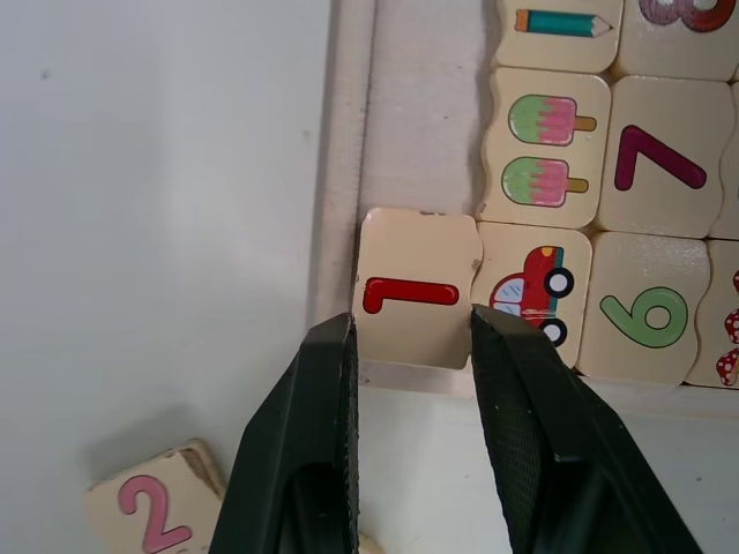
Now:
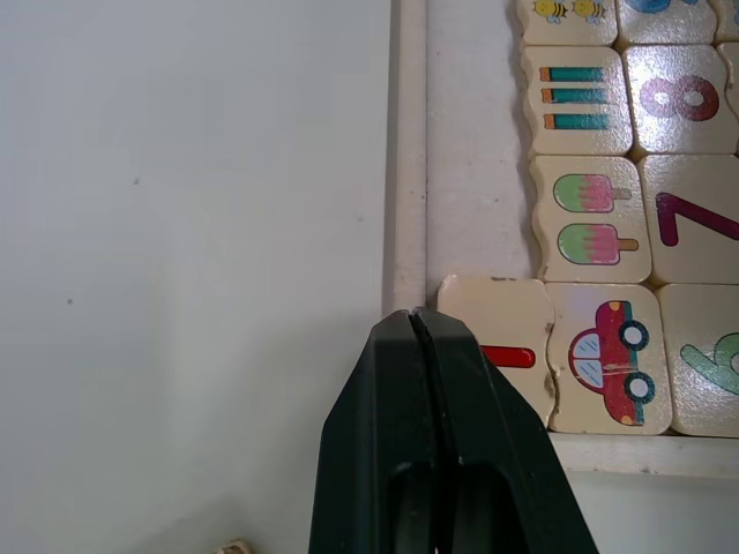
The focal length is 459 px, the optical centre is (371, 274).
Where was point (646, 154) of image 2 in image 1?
[626, 73]
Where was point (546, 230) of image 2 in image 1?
[492, 162]
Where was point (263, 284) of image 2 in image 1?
[186, 199]
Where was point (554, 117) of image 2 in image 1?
[529, 14]
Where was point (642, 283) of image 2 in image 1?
[581, 229]
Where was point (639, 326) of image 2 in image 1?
[566, 273]
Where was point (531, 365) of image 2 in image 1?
[454, 302]
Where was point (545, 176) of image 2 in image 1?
[503, 94]
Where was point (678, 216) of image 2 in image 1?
[640, 155]
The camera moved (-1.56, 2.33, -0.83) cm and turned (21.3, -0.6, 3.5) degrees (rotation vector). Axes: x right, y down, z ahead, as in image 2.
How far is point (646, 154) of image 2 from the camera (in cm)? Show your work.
Same point in image 1: (626, 73)
Lens distortion: small
Corrected for the turn = (626, 73) rotated by (-21.3, 0.6, -3.5) degrees = (603, 241)
Parallax in y = 241 - 154 = 87 px
Pixels from centre = 241 - 274 = -33 px
Depth = (focal length × move down - pixels from centre × move ahead) / parallax = (459 × 2.33 - (-33) × (-0.83)) / 87 = (1069.47 - 27.39) / 87 = 1042.08 / 87 = 12.0 cm
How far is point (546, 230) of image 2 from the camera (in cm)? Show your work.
Same point in image 1: (492, 162)
Lens distortion: small
Corrected for the turn = (492, 162) rotated by (-21.3, 0.6, -3.5) degrees = (493, 328)
Parallax in y = 328 - 230 = 98 px
Pixels from centre = 328 - 274 = 54 px
Depth = (focal length × move down - pixels from centre × move ahead) / parallax = (459 × 2.33 - 54 × (-0.83)) / 98 = (1069.47 - (-44.82)) / 98 = 1114.29 / 98 = 11.4 cm
